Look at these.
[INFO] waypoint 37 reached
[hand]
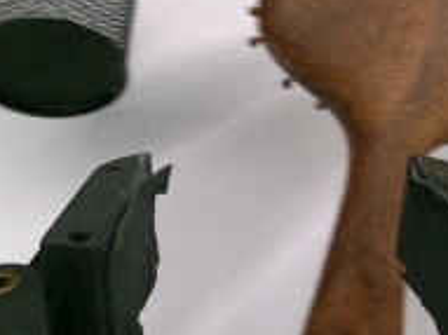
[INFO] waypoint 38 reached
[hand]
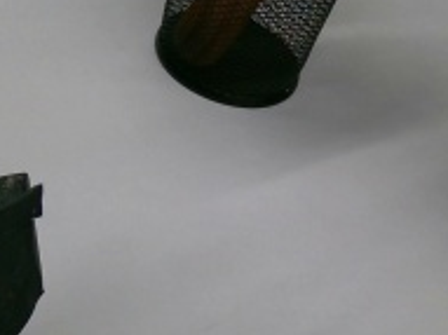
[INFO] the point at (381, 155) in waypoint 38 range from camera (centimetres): 27.0
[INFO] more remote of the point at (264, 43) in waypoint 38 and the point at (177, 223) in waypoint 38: point at (264, 43) in waypoint 38
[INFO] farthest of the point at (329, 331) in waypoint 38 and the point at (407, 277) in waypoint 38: point at (407, 277) in waypoint 38
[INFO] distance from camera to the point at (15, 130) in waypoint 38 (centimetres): 21.2
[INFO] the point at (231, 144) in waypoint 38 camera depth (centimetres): 24.3
